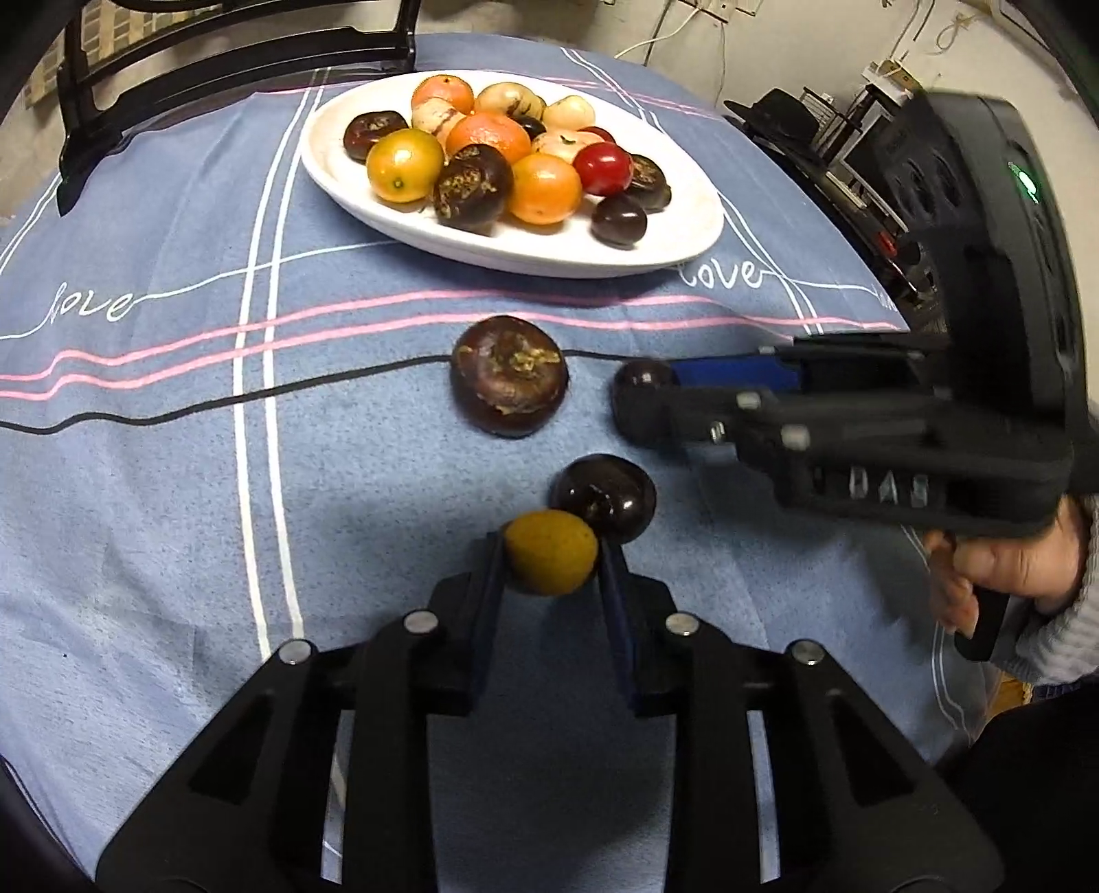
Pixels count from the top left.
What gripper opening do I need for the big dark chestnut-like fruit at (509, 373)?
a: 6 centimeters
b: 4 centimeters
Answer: b
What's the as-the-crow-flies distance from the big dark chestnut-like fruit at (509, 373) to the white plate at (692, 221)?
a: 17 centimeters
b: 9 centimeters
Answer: a
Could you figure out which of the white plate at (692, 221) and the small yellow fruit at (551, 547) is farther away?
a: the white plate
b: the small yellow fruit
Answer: a
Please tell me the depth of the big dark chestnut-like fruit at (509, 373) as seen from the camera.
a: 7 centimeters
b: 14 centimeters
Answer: b
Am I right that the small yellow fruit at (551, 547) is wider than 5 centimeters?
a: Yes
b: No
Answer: b
